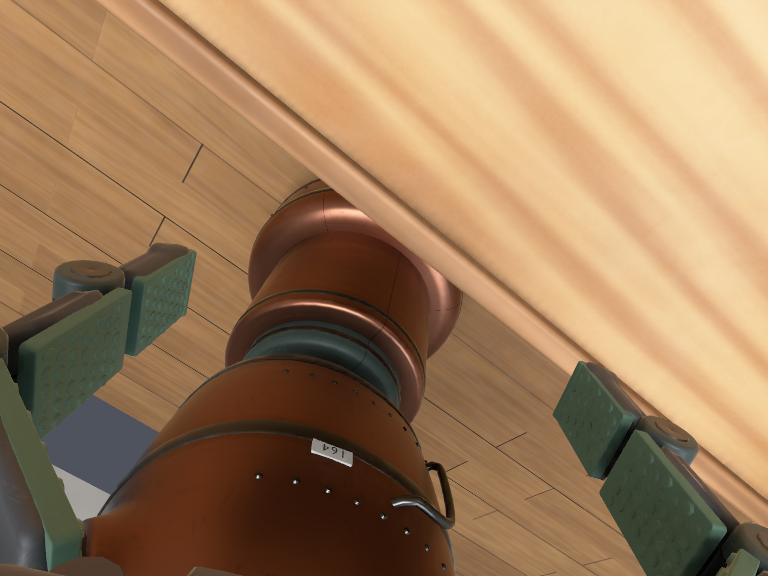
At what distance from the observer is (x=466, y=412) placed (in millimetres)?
1581

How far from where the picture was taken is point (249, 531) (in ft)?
1.209

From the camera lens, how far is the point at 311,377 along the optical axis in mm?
604

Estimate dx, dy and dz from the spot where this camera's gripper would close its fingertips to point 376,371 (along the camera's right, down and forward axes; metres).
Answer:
(-0.013, 0.120, 0.614)

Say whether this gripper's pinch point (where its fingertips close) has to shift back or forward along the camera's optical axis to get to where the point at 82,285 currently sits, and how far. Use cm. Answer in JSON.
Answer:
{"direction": "back", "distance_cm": 5.3}

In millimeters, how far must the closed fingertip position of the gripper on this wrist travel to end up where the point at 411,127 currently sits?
169

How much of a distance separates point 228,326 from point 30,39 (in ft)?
2.943

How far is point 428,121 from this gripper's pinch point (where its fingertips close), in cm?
16.8

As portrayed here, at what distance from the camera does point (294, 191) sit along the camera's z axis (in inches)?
45.35

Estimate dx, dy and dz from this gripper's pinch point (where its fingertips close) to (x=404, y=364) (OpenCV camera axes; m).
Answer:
(0.035, 0.116, 0.657)

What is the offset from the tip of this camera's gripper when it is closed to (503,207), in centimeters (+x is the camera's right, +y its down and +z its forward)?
(7.8, -7.0, 14.1)

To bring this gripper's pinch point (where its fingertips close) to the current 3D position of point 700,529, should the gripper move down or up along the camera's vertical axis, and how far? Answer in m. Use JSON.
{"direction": "down", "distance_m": 0.036}

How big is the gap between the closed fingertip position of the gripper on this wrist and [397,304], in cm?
69.6

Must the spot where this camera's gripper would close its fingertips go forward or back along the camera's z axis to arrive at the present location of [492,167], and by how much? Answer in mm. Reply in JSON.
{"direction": "forward", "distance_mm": 126}

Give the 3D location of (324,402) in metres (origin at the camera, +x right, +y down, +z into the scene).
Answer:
(-0.069, 0.134, 0.555)

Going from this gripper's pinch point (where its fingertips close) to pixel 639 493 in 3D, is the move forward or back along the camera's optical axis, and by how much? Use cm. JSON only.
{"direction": "back", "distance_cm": 4.4}

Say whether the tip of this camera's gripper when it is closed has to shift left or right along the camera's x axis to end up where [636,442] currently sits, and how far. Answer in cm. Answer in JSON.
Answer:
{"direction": "right", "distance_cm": 7.0}

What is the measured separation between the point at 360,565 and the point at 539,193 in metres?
0.316

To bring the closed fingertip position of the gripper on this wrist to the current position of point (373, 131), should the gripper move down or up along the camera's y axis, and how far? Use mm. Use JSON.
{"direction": "up", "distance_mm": 115}

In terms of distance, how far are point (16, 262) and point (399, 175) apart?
5.836ft
